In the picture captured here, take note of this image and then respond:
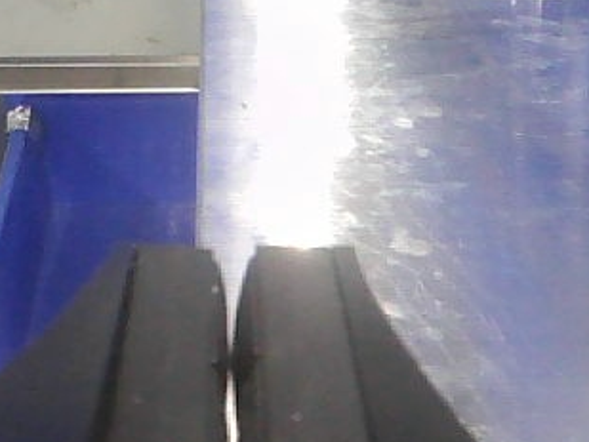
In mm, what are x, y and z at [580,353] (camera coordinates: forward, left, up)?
(309, -87, -39)

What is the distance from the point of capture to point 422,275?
334 mm

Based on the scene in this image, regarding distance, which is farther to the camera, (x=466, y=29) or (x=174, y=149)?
(x=174, y=149)

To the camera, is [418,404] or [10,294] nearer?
[418,404]

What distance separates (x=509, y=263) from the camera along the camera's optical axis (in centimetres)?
34.1

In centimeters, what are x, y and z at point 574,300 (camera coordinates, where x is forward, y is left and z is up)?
(32.8, -9.2, -2.5)

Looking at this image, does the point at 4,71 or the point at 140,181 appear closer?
the point at 4,71

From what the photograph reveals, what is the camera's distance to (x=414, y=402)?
94 millimetres

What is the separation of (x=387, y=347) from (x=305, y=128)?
30.9cm

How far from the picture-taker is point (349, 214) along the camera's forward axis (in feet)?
1.178

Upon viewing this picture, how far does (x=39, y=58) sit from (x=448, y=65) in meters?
0.292

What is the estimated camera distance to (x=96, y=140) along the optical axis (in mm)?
1099

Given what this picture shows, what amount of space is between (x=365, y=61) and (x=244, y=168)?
11.2 centimetres

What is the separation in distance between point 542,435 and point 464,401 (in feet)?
0.073

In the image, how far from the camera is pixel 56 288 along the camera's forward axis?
1.044 m

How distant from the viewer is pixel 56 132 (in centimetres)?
108.3

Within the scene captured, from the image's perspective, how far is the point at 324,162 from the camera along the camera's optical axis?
0.387m

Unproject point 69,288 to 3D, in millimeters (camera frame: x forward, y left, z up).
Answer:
(1065, 252, -76)

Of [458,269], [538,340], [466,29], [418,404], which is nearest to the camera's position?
[418,404]

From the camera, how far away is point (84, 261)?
3.550ft

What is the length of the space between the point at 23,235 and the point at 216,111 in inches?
25.37

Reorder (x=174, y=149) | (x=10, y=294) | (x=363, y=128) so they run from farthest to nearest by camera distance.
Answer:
(x=174, y=149) > (x=10, y=294) > (x=363, y=128)

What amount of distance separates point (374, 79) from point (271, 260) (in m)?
0.339
